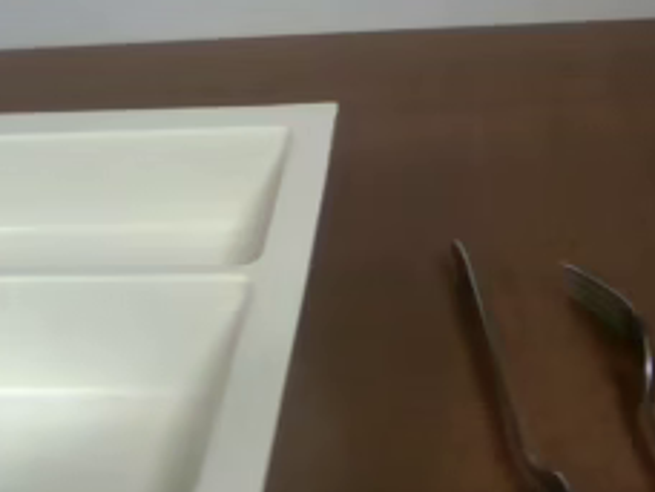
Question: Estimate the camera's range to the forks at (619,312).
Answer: Along the camera's viewing axis, the forks at (619,312) is 14.2 in out.

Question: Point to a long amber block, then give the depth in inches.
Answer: I can't see the long amber block here.

